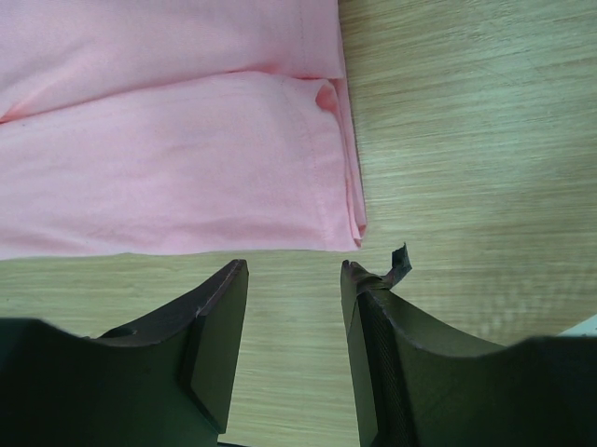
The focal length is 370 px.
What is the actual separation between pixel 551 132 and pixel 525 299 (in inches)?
4.43

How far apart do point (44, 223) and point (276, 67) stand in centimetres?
23.5

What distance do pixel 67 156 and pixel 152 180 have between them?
0.06m

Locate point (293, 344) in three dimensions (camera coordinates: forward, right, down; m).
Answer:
(0.315, -0.006, 0.105)

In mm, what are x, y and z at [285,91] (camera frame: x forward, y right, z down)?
(185, -7, -67)

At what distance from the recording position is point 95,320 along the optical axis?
1.201ft

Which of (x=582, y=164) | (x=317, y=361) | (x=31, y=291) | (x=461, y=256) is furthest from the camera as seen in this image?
(x=31, y=291)

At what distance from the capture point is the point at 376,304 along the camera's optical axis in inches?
3.78

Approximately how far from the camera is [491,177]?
0.625 ft

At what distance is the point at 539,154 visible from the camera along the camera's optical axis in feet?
0.58

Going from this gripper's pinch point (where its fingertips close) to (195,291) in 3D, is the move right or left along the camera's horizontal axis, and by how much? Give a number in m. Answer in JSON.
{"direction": "left", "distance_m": 0.027}

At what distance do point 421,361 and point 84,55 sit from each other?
0.745ft

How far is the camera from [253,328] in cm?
31.4

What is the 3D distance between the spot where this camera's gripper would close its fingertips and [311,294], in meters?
0.13

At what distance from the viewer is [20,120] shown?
0.773 ft

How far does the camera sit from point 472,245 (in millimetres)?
217

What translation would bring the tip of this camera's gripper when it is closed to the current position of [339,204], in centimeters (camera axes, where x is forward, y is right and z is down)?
(6.6, 2.6, -2.9)

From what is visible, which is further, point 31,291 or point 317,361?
point 31,291

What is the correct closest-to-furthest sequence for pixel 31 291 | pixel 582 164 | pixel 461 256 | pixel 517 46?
pixel 517 46
pixel 582 164
pixel 461 256
pixel 31 291

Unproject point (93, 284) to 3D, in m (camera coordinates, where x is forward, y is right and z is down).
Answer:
(0.330, -0.188, 0.056)

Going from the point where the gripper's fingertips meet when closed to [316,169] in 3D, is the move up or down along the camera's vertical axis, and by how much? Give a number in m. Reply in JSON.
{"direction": "up", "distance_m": 0.048}

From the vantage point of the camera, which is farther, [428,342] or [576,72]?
[576,72]

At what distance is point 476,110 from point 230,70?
0.12 meters

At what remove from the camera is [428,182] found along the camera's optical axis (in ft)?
0.66

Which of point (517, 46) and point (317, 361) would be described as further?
point (317, 361)

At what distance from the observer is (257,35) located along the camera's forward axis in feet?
0.57

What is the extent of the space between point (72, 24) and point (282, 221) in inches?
6.13
